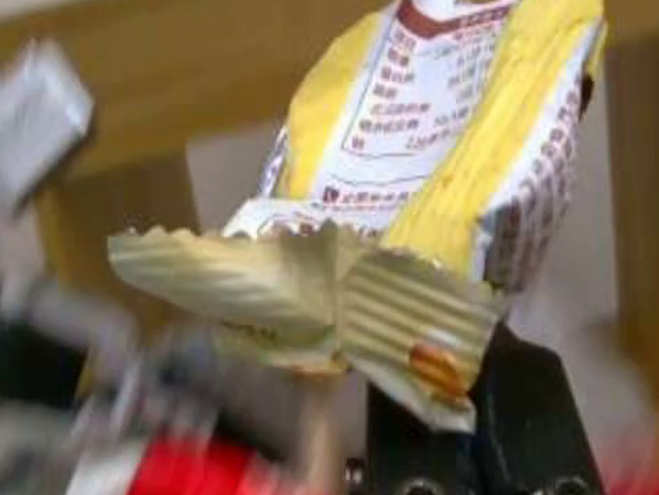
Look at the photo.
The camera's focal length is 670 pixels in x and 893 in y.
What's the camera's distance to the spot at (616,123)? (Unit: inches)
32.0 in
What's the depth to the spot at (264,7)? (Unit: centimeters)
49.2 cm
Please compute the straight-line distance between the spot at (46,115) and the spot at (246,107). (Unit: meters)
0.270 m
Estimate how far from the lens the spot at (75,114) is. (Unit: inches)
9.5 in
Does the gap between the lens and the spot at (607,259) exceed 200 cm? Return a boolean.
false
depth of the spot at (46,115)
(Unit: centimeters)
23.6 cm
